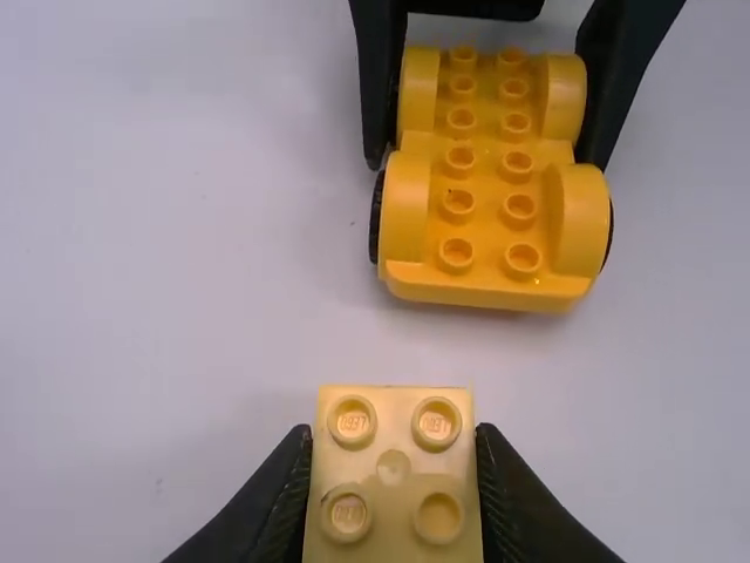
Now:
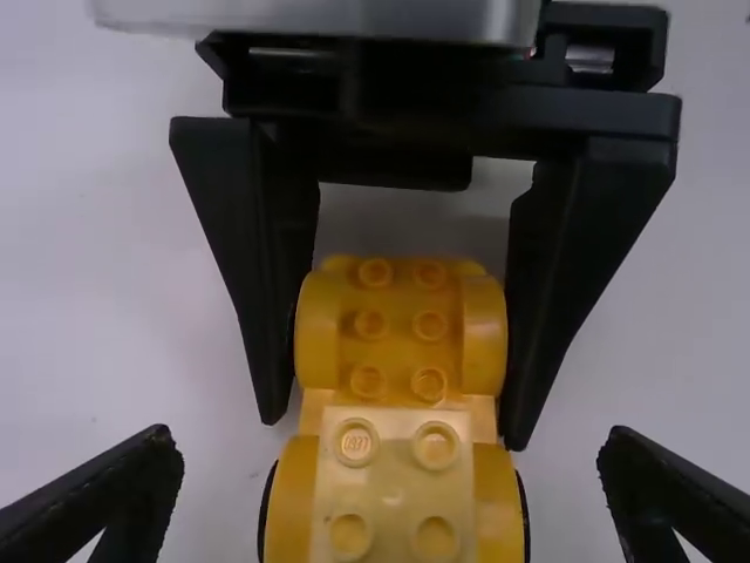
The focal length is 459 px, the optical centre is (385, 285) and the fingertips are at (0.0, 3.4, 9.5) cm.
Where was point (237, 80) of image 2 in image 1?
out of view
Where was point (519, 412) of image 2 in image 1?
[596, 141]
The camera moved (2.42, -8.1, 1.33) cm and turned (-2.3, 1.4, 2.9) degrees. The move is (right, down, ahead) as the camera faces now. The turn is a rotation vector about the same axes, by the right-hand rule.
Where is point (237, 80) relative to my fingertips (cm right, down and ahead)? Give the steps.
Match in image 1: out of view, so can't triangulate
Depth by eye ≈ 9.6 cm
Right of the camera = (x - centre x) · depth / focal length = (237 - 385) · 9.6 / 459 = -3.1 cm
Down from the camera = (y - centre y) · depth / focal length = (80 - 285) · 9.6 / 459 = -4.3 cm
Offset = (right, down, depth) - fingertips = (-3.1, -4.3, 9.6) - (0.0, 3.4, 9.5) = (-3.1, -7.7, 0.1) cm
If I closed now, would that point be between the fingertips? no
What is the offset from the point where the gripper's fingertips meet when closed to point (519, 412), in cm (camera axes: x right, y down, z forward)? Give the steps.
Match in image 1: (596, 141)
Lens distortion: small
With the camera's turn undone = (596, 141) rotated by (2.3, -1.4, -2.9) degrees = (577, 112)
Parallax in y = 112 - 412 = -300 px
Pixels from centre = 112 - 285 = -173 px
Depth = (focal length · move down - pixels from centre · move ahead) / parallax = (459 · (-8.1) - (-173) · 1.33) / (-300) = (-3717.9 - (-230.09)) / (-300) = -3487.81 / (-300) = 11.6 cm
Right of the camera = (x - centre x) · depth / focal length = (519 - 385) · 11.6 / 459 = 3.4 cm
Down from the camera = (y - centre y) · depth / focal length = (412 - 285) · 11.6 / 459 = 3.2 cm
Offset = (right, down, depth) - fingertips = (3.4, 3.2, 11.6) - (0.0, 3.4, 9.5) = (3.4, -0.2, 2.1) cm
If I closed now, would that point be between the fingertips? no
